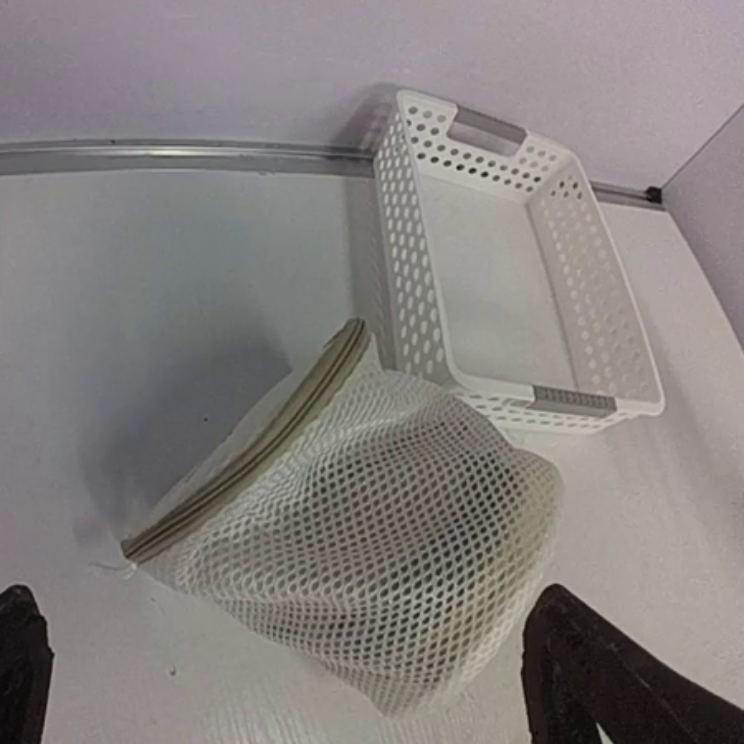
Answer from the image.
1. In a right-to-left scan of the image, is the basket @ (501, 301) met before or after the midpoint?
before
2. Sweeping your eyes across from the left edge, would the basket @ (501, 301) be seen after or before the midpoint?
after
